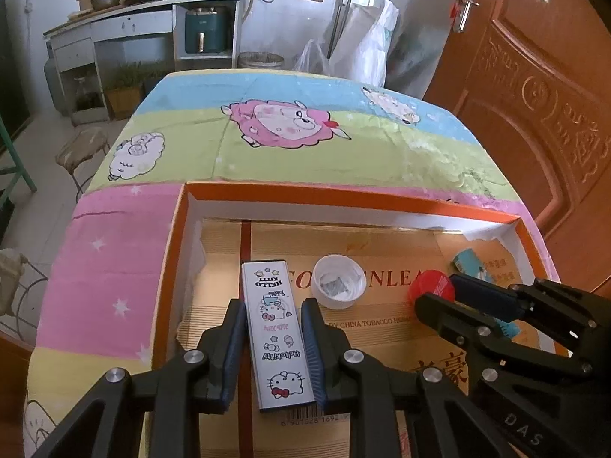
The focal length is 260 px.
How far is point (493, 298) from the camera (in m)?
0.113
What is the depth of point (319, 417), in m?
0.103
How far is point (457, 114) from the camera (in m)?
0.618
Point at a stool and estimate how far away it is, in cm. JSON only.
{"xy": [92, 139], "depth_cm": 81.0}
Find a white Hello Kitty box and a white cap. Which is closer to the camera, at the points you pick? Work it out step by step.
White Hello Kitty box: at (278, 355), depth ≈ 10.8 cm
White cap: at (337, 284), depth ≈ 14.1 cm
Compare the depths: 10.8 < 14.1
Closer to the camera: white Hello Kitty box
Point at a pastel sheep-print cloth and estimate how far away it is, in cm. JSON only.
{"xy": [204, 125], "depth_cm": 24.1}
